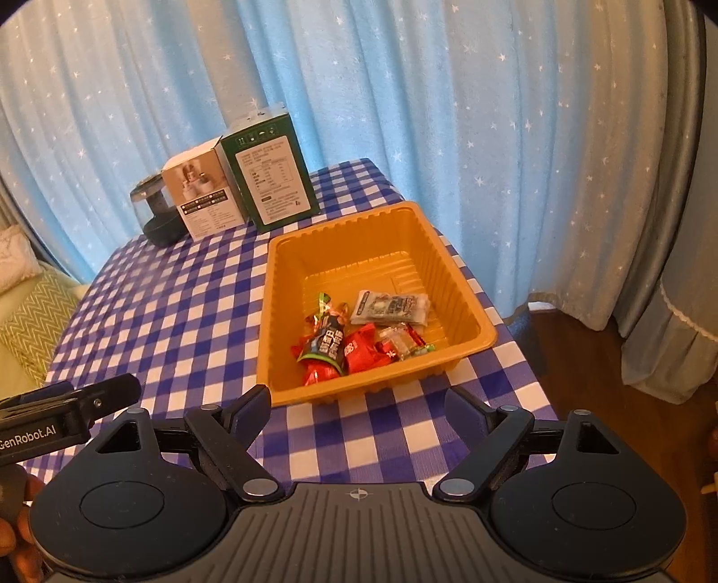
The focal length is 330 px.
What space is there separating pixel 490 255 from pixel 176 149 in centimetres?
102.7

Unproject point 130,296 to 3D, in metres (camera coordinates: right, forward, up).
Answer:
(-0.477, 0.586, 0.031)

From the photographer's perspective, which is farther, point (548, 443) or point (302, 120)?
point (302, 120)

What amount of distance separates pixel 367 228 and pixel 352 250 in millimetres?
39

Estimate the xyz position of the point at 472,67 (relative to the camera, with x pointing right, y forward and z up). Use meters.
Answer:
(0.274, 0.612, 0.583)

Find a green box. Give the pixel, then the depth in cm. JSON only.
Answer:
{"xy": [269, 180], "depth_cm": 55.0}

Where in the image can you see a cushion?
(27, 323)

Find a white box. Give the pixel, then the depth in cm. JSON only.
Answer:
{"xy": [202, 197], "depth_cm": 62.0}

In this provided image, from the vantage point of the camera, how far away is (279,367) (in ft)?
1.04

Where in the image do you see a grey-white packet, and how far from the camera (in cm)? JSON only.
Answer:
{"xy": [389, 307], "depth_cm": 37.8}

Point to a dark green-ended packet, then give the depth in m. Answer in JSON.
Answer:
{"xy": [328, 343], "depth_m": 0.352}

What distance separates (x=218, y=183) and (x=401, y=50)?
1.776 feet

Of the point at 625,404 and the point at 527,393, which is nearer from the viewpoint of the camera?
the point at 527,393

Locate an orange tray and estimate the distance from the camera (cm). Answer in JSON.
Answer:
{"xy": [359, 245], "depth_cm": 47.3}

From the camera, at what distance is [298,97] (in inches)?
29.49

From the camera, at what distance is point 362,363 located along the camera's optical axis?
330 millimetres

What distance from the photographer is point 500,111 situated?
0.68 metres

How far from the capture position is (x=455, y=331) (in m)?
0.34

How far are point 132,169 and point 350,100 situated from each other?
0.75 meters

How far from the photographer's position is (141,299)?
22.20 inches

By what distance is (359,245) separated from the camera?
0.47 m

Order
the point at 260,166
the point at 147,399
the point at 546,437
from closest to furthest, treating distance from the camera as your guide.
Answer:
the point at 546,437
the point at 147,399
the point at 260,166

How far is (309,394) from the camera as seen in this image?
0.27 meters
